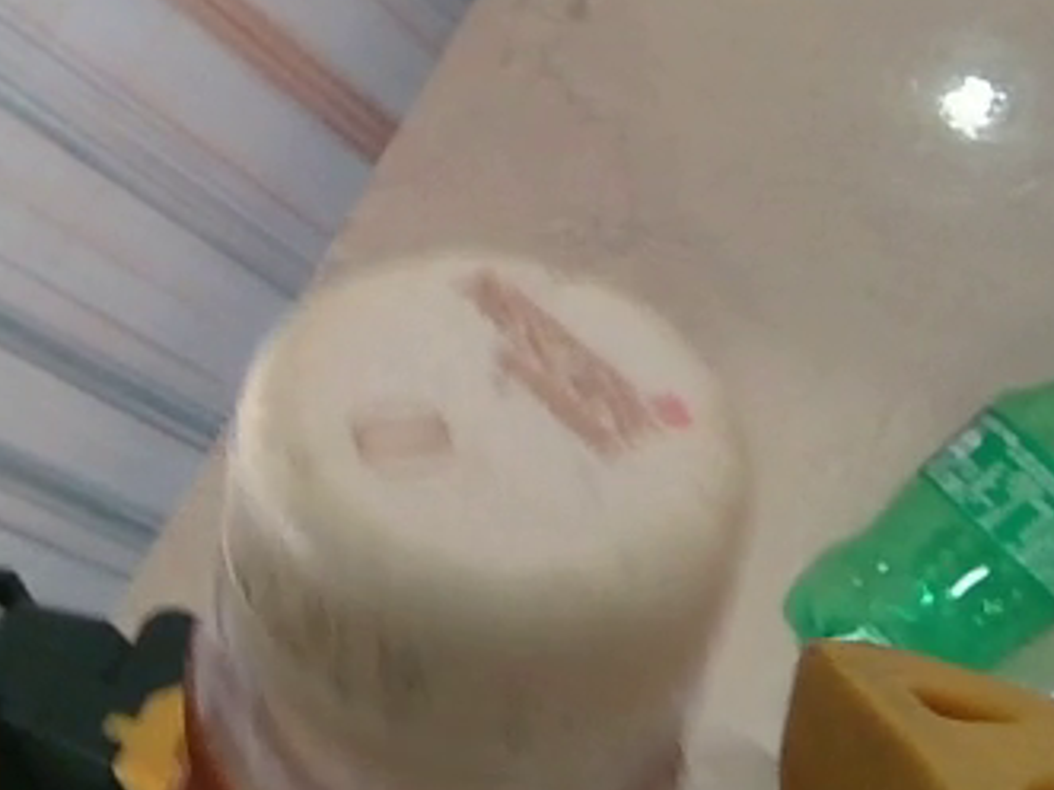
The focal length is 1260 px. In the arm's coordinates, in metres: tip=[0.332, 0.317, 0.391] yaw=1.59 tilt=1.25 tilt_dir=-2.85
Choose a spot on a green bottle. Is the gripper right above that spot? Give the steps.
Green bottle: at (1004, 495)
Spot straight below the gripper: (383, 699)
Gap right in the image ≈ -0.009 m, ignoring height (the point only appears right of the landing spot because of the viewpoint)
Gap up in the image ≈ 0.149 m
Image right, in the arm's axes = (cos(yaw), sin(yaw)) = (cos(1.59), sin(1.59)) = (-0.019, 1.000)
Image up, in the arm's axes = (-sin(yaw), cos(yaw)) = (-1.000, -0.019)
Move = gap right · image right + gap up · image up = -0.009 · (-0.019, 1.000) + 0.149 · (-1.000, -0.019) = (-0.149, -0.012) m
New position = tip + move = (0.332, 0.317) + (-0.149, -0.012) = (0.183, 0.305) m
Distance to move = √((-0.149)² + (-0.012)²) = 0.149 m
Lined up (within 0.02 m)? 0.149 ≥ 0.02, so no
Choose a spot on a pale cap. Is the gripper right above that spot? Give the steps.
Pale cap: at (479, 450)
Spot straight below the gripper: (383, 699)
Gap right in the image ≈ 0.022 m
Gap up in the image ≈ 0.005 m
Image right, in the arm's axes = (cos(yaw), sin(yaw)) = (cos(1.59), sin(1.59)) = (-0.019, 1.000)
Image up, in the arm's axes = (-sin(yaw), cos(yaw)) = (-1.000, -0.019)
Move = gap right · image right + gap up · image up = 0.022 · (-0.019, 1.000) + 0.005 · (-1.000, -0.019) = (-0.005, 0.022) m
New position = tip + move = (0.332, 0.317) + (-0.005, 0.022) = (0.327, 0.339) m
Distance to move = √((-0.005)² + 0.022²) = 0.023 m
Lined up (within 0.02 m)? 0.023 ≥ 0.02, so no
